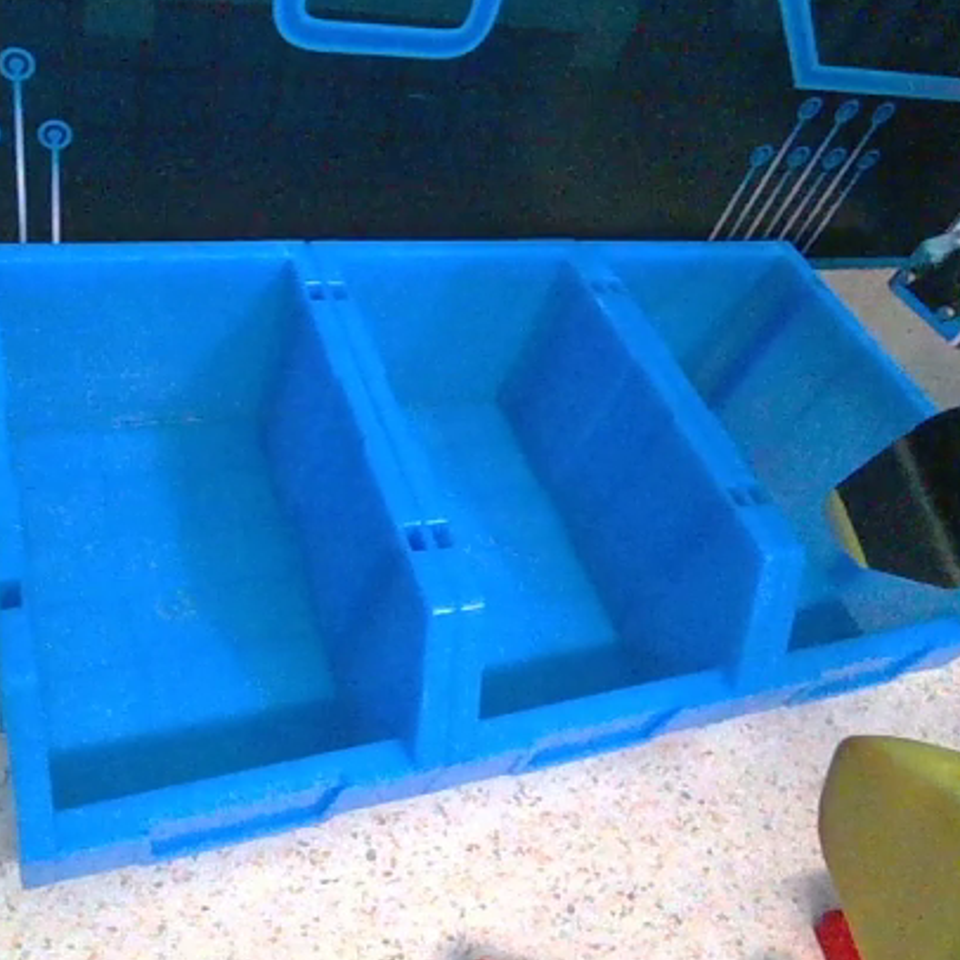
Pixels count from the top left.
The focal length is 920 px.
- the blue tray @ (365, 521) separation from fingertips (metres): 0.276
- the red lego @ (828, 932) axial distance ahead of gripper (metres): 0.187
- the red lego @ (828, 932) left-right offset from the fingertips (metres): right: 0.200
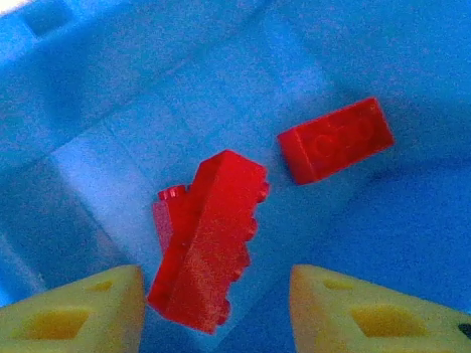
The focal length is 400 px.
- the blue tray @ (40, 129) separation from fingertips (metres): 0.095
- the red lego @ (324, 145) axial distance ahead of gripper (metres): 0.128
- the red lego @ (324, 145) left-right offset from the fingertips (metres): right: 0.062
